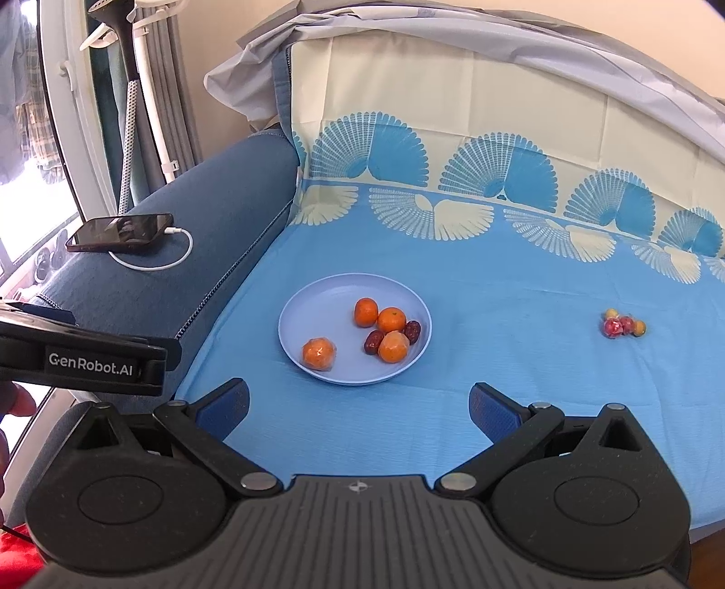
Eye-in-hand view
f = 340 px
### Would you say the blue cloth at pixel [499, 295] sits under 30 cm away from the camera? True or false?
false

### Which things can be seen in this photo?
There is a plate holding orange and dark red fruits, a small cluster of fruits, a phone with a white cable, patterned fabric and a black gripper.

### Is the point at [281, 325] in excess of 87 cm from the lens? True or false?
false

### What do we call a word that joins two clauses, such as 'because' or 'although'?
A word that joins two clauses is called a conjunction.

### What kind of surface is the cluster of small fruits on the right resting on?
It is resting on a flat surface covered with light blue fabric.

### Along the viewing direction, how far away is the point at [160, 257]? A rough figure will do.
36 cm

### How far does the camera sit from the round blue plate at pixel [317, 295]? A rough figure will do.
49 cm

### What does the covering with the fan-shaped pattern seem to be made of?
It seems to be made of fabric.

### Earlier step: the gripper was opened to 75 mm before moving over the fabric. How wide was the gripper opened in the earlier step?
The gripper was opened to 75 mm.

